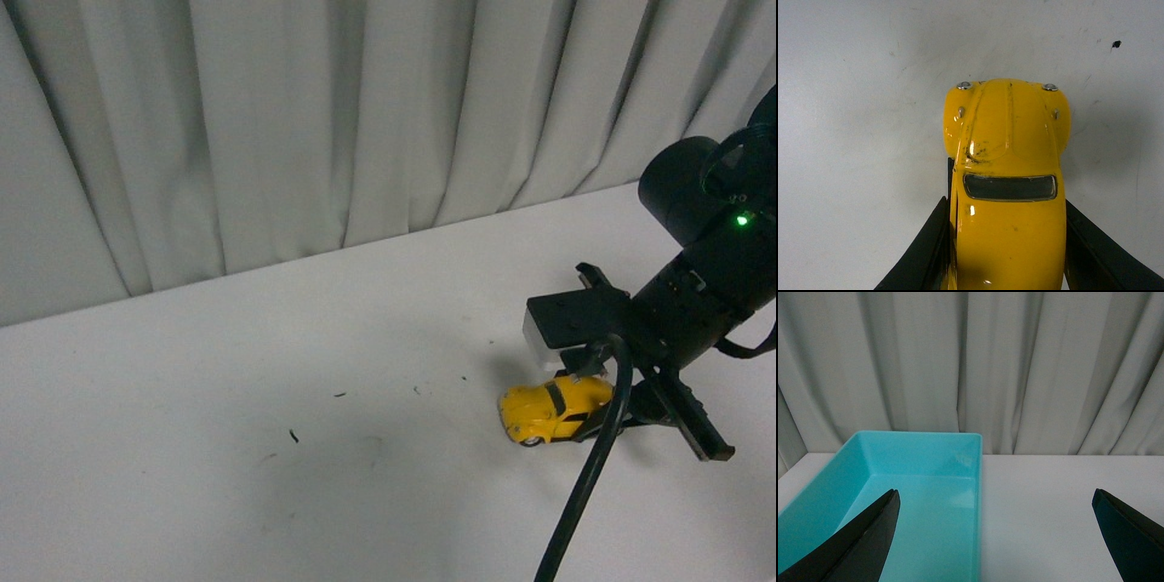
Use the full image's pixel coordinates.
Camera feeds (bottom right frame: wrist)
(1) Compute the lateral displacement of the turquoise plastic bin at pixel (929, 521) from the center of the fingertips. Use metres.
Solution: 0.077 m to the left
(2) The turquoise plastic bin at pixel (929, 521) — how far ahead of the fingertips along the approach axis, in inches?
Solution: 8.0 in
